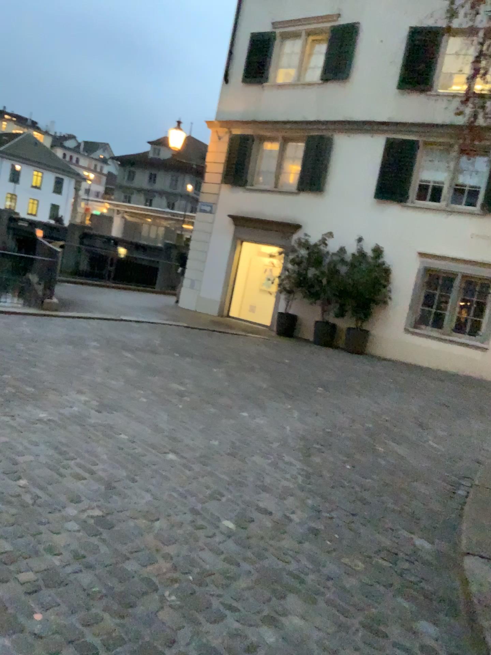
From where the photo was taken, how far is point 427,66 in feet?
10.4

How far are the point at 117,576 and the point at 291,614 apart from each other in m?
0.72

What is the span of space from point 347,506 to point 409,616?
116 cm

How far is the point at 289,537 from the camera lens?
2.87m

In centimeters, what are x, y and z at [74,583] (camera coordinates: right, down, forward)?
(-67, 103, 214)

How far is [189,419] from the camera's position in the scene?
482 centimetres

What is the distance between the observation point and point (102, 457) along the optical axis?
3.52 meters

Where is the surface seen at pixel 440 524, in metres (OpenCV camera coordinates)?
(1.26, 1.32, 3.53)

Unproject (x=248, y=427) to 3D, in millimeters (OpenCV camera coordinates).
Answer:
(31, 962, 4922)

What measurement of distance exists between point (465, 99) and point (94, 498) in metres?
3.13

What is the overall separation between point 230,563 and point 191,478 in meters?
1.00

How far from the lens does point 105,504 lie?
113 inches

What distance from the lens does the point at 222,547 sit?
2625 mm

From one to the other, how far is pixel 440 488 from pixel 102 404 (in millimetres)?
2900

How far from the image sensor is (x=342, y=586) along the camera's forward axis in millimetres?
2465

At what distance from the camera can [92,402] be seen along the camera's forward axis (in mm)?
4867

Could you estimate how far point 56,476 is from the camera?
3.12m
